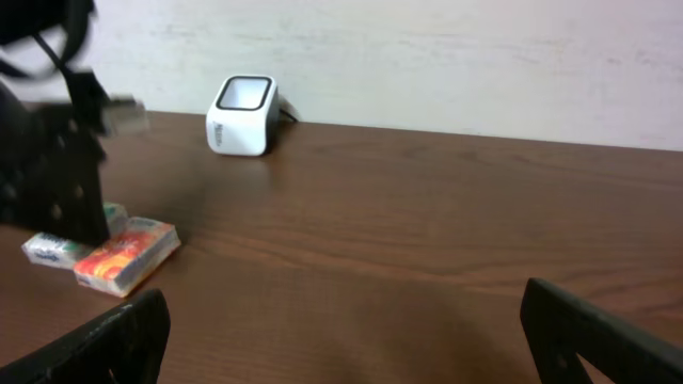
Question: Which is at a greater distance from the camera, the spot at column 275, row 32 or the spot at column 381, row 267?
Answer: the spot at column 275, row 32

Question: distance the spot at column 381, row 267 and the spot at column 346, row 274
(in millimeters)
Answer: 34 millimeters

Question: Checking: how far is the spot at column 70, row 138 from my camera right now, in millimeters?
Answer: 240 millimeters

